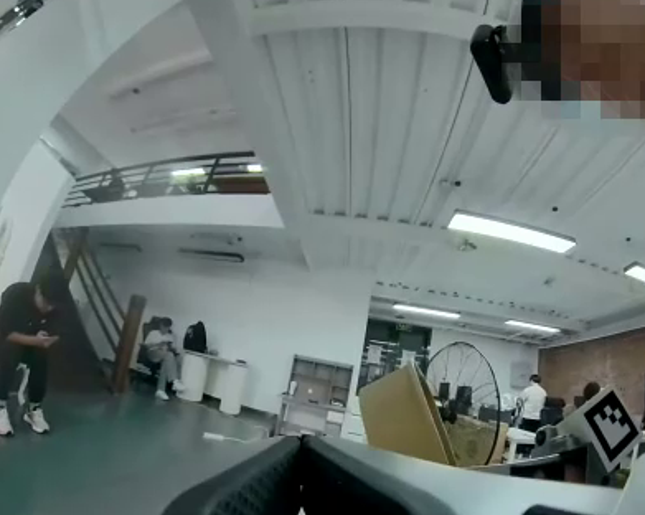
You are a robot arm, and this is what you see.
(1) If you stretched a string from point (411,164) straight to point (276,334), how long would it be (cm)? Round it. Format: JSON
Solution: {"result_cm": 312}
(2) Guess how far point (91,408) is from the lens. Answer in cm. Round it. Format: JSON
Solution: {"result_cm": 167}
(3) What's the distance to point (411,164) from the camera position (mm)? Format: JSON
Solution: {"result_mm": 2307}
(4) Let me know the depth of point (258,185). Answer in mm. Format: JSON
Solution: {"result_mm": 3858}
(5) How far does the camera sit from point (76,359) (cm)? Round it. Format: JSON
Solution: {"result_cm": 224}
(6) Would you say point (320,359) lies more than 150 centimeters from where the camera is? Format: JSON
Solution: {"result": true}
